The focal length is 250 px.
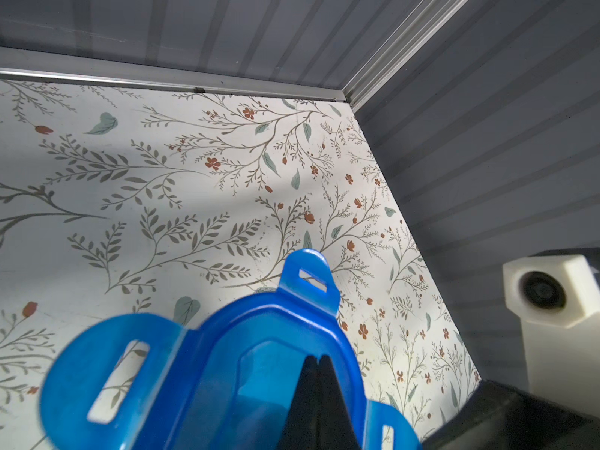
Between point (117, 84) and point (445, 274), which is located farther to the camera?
point (445, 274)

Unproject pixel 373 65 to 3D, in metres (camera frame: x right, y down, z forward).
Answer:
(0.138, -0.278, 0.462)

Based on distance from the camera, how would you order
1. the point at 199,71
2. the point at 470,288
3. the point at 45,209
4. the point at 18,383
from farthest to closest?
the point at 470,288
the point at 199,71
the point at 45,209
the point at 18,383

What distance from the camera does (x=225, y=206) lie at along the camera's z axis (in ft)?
0.86

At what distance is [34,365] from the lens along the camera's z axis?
0.524 feet

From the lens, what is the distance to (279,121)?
0.35 meters

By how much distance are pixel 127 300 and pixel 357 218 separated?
288 mm

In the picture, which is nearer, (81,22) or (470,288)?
(81,22)

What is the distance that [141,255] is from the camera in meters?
0.21

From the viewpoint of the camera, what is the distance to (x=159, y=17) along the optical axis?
0.822 feet

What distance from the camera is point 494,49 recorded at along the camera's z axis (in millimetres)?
351

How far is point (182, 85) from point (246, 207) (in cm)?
14.5

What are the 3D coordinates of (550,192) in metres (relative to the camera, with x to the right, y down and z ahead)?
(0.362, -0.045, 0.342)

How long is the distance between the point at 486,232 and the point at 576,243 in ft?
0.36

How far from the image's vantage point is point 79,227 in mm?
193

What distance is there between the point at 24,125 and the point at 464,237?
56.6 cm

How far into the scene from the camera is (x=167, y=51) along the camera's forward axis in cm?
28.4
